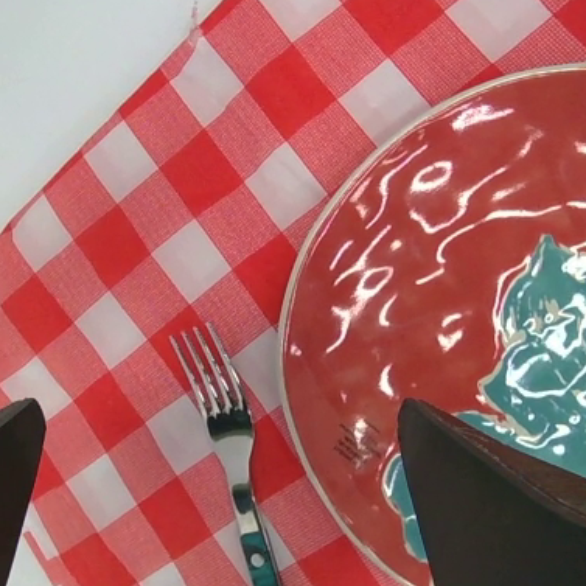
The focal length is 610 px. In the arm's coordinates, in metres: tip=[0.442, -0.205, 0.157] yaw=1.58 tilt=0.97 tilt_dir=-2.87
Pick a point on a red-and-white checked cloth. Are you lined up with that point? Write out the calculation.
Red-and-white checked cloth: pixel (174, 224)
Going straight down, the gripper lands at: (322, 392)
Gap right in the picture: about -0.074 m
Gap up in the picture: about 0.081 m
Picture right, in the arm's axes = (cos(yaw), sin(yaw)) = (cos(1.58), sin(1.58)) = (-0.009, 1.000)
Picture up, in the arm's axes = (-sin(yaw), cos(yaw)) = (-1.000, -0.009)
Move = gap right * picture right + gap up * picture up = -0.074 * (-0.009, 1.000) + 0.081 * (-1.000, -0.009) = (-0.080, -0.075) m
Target = tip + move = (0.442, -0.205) + (-0.080, -0.075) = (0.362, -0.280) m
Length of the move = sqrt((-0.080)^2 + (-0.075)^2) = 0.110 m
Lined up (within 0.02 m)? 0.110 >= 0.02, so no
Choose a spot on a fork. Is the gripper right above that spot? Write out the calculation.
Fork: pixel (215, 384)
Going straight down, the gripper lands at: (322, 392)
Gap right in the picture: about -0.055 m
Gap up in the picture: about 0.003 m
Picture right, in the arm's axes = (cos(yaw), sin(yaw)) = (cos(1.58), sin(1.58)) = (-0.009, 1.000)
Picture up, in the arm's axes = (-sin(yaw), cos(yaw)) = (-1.000, -0.009)
Move = gap right * picture right + gap up * picture up = -0.055 * (-0.009, 1.000) + 0.003 * (-1.000, -0.009) = (-0.003, -0.055) m
Target = tip + move = (0.442, -0.205) + (-0.003, -0.055) = (0.439, -0.260) m
Length of the move = sqrt((-0.003)^2 + (-0.055)^2) = 0.055 m
Lined up (within 0.02 m)? 0.055 >= 0.02, so no
